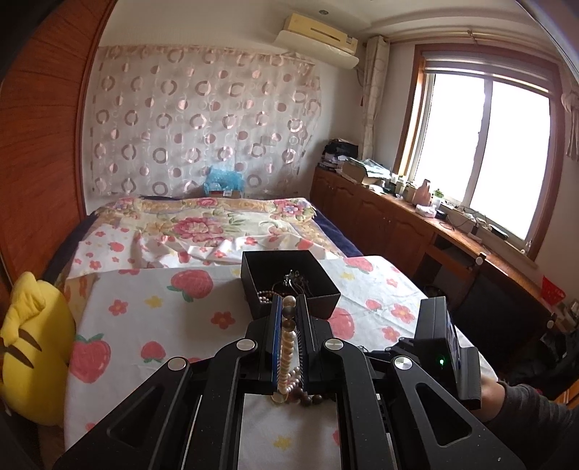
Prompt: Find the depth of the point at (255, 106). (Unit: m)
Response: approx. 1.772 meters

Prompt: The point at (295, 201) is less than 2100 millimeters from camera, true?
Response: yes

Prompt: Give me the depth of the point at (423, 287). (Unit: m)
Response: approx. 1.499 meters

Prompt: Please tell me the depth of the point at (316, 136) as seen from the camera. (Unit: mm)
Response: approx. 2157 millimeters

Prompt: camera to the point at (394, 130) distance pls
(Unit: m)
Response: approx. 1.794 meters

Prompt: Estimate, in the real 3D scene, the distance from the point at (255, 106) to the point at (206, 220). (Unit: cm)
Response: approx. 130.0 centimeters

